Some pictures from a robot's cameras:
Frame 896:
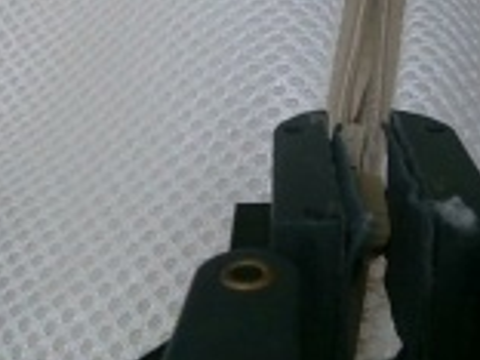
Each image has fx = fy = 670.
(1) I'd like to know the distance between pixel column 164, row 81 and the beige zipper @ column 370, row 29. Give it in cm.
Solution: My estimate is 5.3 cm.
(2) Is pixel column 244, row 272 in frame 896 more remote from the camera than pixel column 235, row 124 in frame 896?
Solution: No
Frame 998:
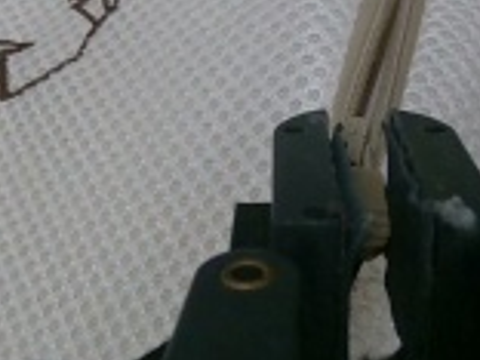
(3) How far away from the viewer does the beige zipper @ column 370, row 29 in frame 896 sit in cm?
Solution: It's 16.1 cm away.
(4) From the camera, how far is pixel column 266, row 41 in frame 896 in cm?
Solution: 16.5 cm.
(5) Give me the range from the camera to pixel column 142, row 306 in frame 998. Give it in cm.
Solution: That's 14.0 cm.
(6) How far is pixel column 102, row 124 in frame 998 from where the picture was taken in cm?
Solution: 17.0 cm from the camera.
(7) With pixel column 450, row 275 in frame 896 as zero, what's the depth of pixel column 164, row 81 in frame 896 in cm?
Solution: The gap is 9.3 cm.
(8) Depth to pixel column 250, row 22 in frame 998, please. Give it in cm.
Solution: Depth: 17.7 cm.
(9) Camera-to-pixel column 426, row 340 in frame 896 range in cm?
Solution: Estimated at 7.6 cm.
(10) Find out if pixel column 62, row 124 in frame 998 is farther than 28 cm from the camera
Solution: No
